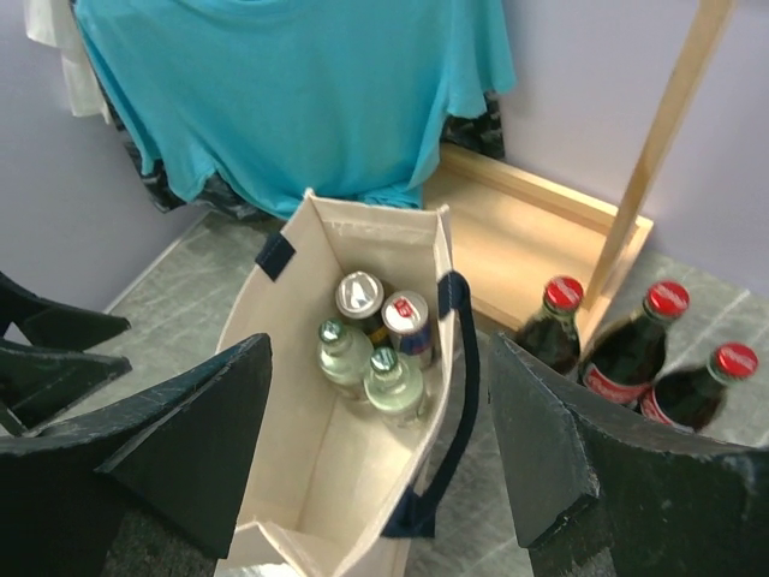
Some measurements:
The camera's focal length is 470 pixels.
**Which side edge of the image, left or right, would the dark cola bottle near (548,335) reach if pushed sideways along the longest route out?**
left

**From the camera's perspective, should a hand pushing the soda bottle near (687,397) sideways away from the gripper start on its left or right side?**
left

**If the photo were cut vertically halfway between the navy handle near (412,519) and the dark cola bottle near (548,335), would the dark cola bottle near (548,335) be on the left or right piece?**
right

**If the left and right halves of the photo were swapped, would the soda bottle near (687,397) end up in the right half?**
no

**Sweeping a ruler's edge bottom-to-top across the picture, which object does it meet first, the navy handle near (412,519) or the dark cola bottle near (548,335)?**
the navy handle

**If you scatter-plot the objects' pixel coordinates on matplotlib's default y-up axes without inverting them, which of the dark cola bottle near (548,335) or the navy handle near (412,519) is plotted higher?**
the navy handle

